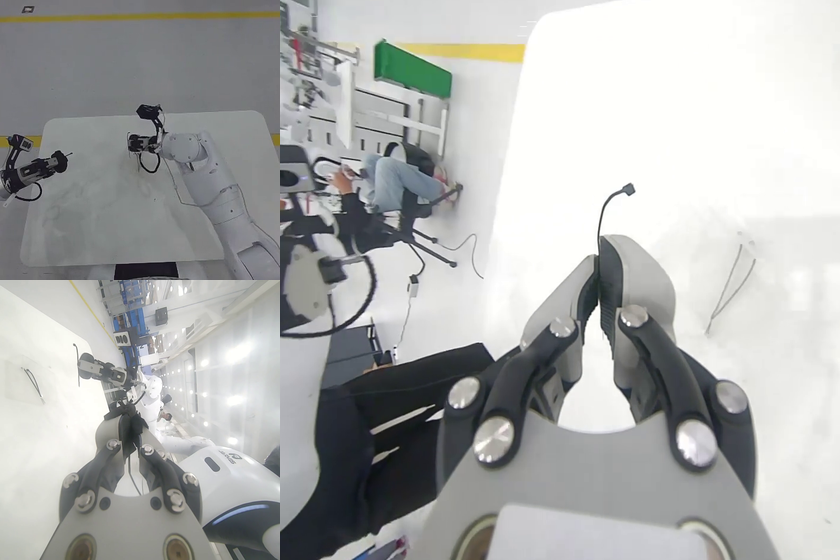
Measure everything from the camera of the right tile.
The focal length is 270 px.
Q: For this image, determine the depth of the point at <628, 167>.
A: 27.8 centimetres
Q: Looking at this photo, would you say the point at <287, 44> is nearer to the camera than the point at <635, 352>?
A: no
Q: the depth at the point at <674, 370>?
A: 6.9 centimetres
